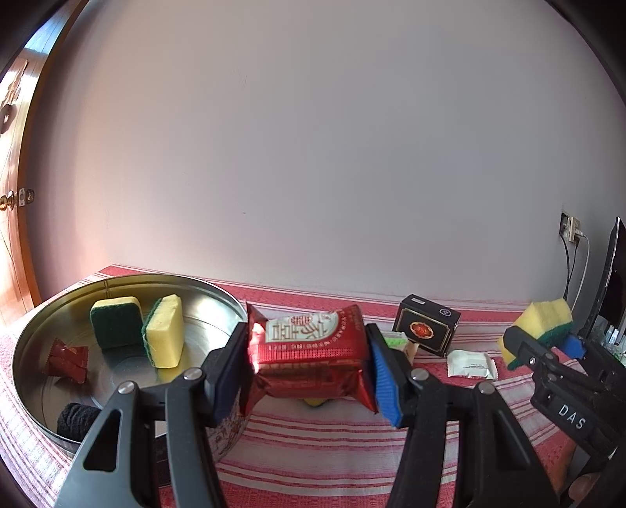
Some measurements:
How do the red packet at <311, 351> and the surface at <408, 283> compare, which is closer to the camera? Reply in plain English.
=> It looks like the red packet at <311, 351> is nearer.
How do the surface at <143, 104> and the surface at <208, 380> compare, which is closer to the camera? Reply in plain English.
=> It looks like the surface at <208, 380> is nearer.
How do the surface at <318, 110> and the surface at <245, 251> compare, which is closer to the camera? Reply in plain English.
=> It looks like the surface at <318, 110> is nearer.
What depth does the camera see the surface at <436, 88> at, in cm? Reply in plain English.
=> I'd estimate 32.9 centimeters.
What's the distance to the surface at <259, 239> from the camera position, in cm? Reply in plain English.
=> 43.6 centimeters from the camera.
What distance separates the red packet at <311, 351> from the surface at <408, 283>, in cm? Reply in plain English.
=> About 42.8 centimeters, straight-line.
